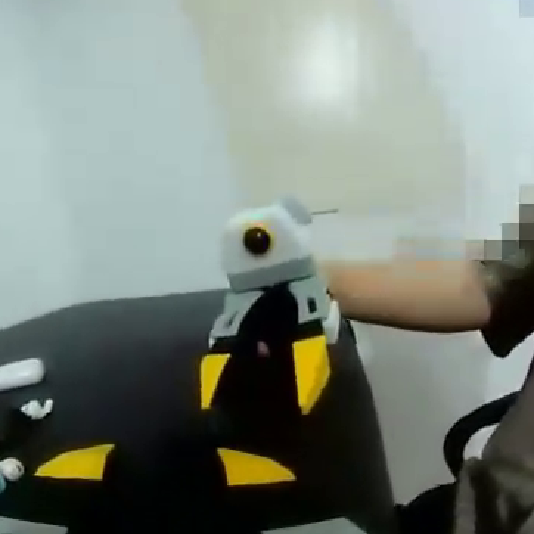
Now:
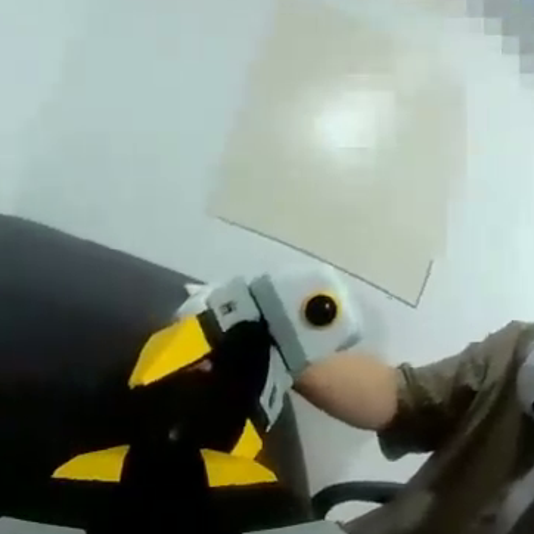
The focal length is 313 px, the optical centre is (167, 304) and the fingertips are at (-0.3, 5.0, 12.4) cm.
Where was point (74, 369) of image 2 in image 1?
[138, 402]
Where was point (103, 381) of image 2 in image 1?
[172, 408]
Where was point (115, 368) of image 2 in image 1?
[184, 394]
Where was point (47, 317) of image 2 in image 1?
[114, 371]
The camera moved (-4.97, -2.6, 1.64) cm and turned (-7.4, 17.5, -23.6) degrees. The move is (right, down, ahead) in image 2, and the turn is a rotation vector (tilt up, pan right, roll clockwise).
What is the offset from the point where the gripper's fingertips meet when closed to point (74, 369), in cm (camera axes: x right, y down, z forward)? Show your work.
Same point in image 1: (138, 402)
Lens distortion: small
Without the rotation = (138, 402) rotated by (7.4, -17.5, 23.6) degrees = (8, 326)
Disparity in x = 8 - 74 = -66 px
Pixels from centre = 8 - 167 = -159 px
Depth = (focal length * move right - pixels from centre * move ahead) / disparity = (313 * (-4.97) - (-159) * 1.64) / (-66) = (-1555.61 - (-260.76)) / (-66) = -1294.85 / (-66) = 19.6 cm
Right of the camera: about -6.1 cm
Down from the camera: about 4.3 cm
Offset = (right, down, depth) - fingertips = (-6.1, 4.3, 19.6) - (-0.3, 5.0, 12.4) = (-5.8, -0.7, 7.2) cm
Is that point where the fingertips would close? no
